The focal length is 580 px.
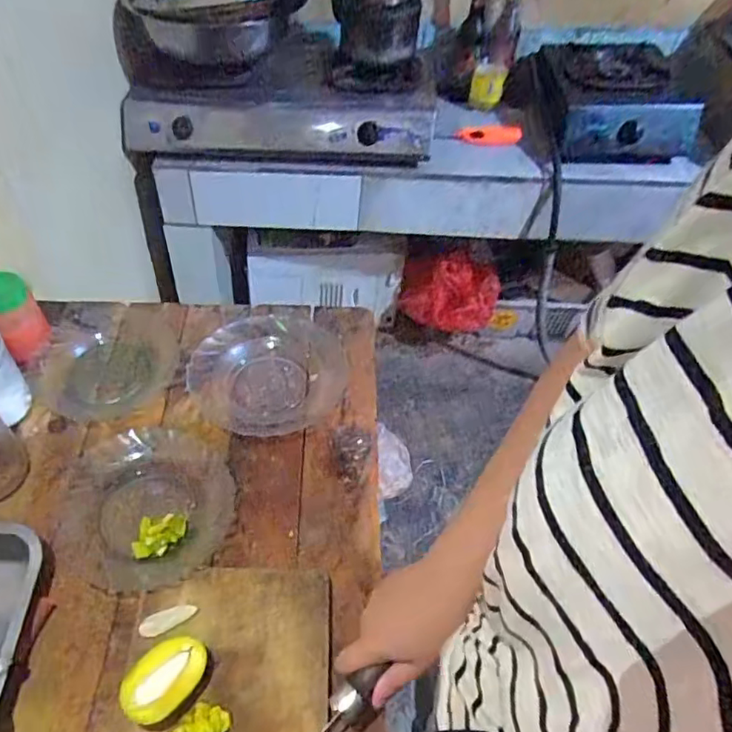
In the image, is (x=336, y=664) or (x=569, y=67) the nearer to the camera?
(x=336, y=664)

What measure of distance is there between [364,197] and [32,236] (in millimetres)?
809

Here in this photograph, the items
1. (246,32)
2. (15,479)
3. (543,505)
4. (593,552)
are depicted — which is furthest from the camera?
(246,32)

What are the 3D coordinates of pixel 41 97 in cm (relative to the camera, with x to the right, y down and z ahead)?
(-65.7, -53.8, 114.3)

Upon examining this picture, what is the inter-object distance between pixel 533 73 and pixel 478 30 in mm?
176

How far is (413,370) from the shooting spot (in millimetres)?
1782

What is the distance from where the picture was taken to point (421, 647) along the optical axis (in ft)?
1.432

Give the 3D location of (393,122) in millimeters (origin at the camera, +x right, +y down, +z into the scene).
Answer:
(48, -522, 1347)

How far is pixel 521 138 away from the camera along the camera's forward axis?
1.517 m

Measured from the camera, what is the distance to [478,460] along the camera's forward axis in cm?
159.0

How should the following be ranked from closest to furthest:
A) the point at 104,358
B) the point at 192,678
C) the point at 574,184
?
the point at 192,678, the point at 104,358, the point at 574,184

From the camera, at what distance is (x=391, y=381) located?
1.731 m

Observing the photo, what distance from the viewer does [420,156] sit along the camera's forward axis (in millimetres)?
1384

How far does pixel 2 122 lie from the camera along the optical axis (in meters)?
1.166

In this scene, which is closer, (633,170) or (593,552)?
(593,552)

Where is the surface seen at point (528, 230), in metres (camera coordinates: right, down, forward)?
(0.365, -0.306, 1.463)

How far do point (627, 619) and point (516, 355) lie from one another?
164.4 centimetres

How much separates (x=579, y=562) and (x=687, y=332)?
95 millimetres

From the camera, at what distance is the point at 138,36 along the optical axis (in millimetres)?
1154

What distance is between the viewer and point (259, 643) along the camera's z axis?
48.6cm

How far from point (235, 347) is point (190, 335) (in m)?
0.088

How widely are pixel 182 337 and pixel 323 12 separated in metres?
1.025

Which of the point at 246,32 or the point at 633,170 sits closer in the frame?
the point at 246,32
